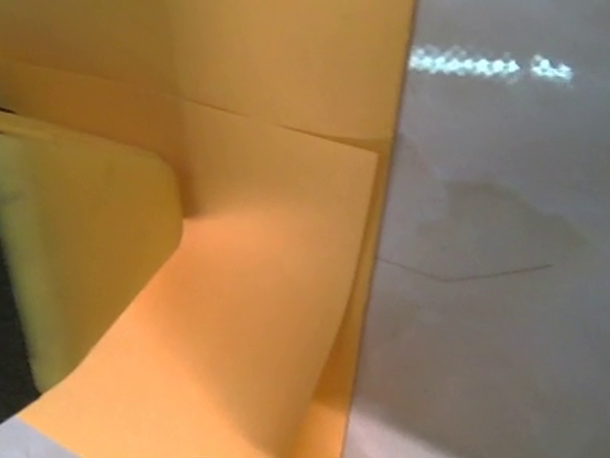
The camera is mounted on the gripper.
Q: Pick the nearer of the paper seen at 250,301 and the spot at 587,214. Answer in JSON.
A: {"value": "spot at 587,214"}
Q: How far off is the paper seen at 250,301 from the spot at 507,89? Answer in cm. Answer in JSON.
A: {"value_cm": 5.4}
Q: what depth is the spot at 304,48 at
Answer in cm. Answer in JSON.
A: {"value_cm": 9.2}
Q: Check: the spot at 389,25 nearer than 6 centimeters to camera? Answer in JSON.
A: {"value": false}
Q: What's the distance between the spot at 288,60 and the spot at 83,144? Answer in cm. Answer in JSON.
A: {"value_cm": 3.4}
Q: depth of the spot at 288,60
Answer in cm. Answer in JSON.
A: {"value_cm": 9.4}
